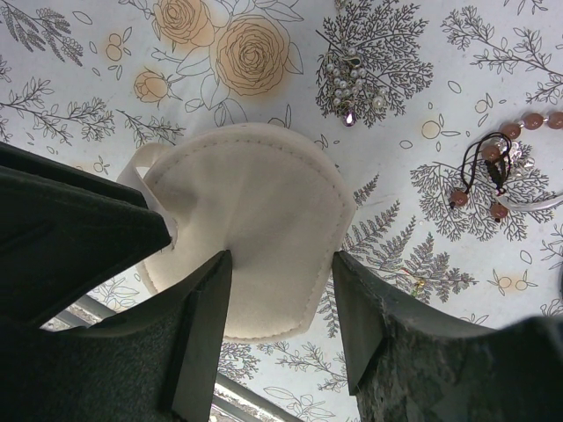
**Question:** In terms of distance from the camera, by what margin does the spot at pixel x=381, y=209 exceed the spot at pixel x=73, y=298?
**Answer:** 84 mm

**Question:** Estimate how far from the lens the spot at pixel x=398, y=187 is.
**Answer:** 184 mm

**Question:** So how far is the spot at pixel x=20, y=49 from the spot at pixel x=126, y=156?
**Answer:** 80 mm

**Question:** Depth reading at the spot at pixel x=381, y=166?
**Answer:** 182 mm

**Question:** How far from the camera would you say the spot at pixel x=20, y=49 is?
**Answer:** 188 mm

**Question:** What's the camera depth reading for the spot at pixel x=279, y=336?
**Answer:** 160 mm

